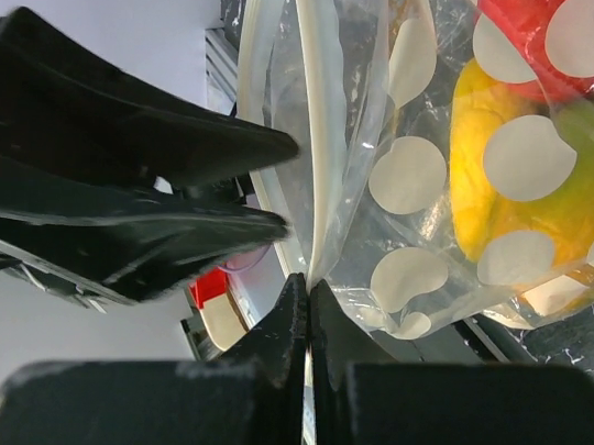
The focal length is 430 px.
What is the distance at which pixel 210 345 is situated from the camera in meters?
2.514

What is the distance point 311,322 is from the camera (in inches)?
4.01

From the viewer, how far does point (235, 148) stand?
7.58 inches

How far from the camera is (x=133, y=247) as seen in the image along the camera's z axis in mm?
177

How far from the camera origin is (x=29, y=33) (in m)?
0.167

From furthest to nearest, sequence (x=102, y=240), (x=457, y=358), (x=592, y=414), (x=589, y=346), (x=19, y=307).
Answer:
(x=19, y=307) → (x=457, y=358) → (x=589, y=346) → (x=102, y=240) → (x=592, y=414)

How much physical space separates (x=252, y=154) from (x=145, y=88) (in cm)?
5.2

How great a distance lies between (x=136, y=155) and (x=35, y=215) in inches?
2.68

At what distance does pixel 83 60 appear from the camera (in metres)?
0.177

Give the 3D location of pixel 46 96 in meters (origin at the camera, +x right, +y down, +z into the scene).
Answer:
(-0.101, -0.051, 0.178)

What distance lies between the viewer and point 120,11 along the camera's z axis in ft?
2.099

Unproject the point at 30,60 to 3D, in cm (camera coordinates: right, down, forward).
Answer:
(-10.0, -6.1, 16.4)

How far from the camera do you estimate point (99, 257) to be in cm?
17.9

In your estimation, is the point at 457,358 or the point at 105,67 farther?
the point at 457,358

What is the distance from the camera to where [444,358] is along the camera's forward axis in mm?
374

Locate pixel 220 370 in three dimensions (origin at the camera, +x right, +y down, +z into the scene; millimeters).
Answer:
(-6, 12, 34)

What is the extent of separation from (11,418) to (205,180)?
190 millimetres

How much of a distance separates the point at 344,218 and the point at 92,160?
128 mm

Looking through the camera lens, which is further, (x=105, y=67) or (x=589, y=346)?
(x=589, y=346)

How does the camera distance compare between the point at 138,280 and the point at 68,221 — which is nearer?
the point at 68,221

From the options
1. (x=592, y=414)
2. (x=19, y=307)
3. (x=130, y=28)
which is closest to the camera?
(x=592, y=414)

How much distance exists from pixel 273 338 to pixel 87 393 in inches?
2.28

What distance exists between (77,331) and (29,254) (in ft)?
7.996
